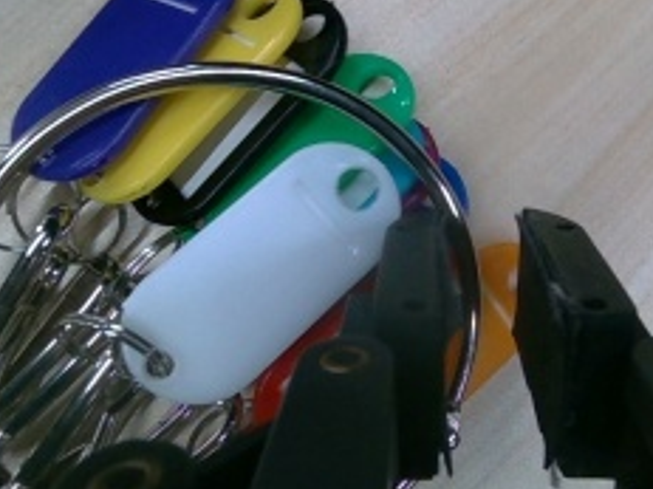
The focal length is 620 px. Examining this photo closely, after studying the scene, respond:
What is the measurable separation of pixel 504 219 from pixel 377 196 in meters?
0.042

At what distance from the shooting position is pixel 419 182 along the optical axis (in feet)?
0.301

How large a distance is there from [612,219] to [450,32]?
0.051m

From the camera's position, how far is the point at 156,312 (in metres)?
0.085

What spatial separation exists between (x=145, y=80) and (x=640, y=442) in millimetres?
85

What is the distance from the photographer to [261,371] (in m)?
0.089

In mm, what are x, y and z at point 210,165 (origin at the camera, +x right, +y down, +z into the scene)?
(-19, -14, 109)

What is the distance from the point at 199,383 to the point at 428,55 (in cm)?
7.3

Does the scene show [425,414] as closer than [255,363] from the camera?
Yes

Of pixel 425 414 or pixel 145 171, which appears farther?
pixel 145 171

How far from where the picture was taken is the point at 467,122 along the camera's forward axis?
11.8 centimetres

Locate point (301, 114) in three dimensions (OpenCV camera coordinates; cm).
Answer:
(-0.4, -1.9, 9.2)

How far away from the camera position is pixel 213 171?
10.6cm

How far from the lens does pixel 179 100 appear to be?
103mm

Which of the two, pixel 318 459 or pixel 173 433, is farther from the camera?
pixel 173 433

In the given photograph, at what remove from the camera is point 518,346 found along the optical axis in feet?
0.305

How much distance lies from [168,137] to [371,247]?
0.127 feet

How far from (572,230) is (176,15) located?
73 mm

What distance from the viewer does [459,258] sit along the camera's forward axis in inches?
3.67

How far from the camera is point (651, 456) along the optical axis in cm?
6.2

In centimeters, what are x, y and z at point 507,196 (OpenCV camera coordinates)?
(3.6, -1.0, 11.9)
